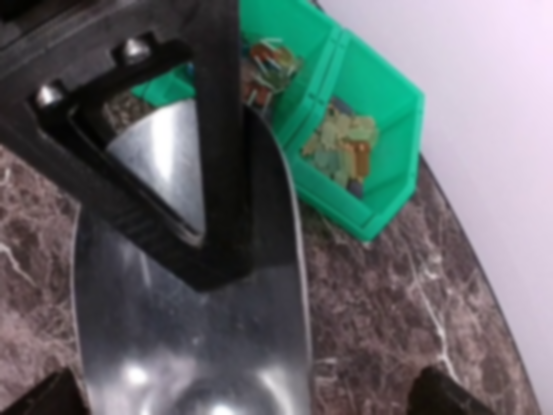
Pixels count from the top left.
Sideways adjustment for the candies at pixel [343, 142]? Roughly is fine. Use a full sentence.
Laterally, the candies at pixel [343, 142] lies away from the gripper tips by 4 inches to the right.
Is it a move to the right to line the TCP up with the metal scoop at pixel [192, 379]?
No.
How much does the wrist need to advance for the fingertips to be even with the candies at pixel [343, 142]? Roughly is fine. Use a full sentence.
Only counting the approach direction, the candies at pixel [343, 142] is forward of the fingertip plane by 13 inches.
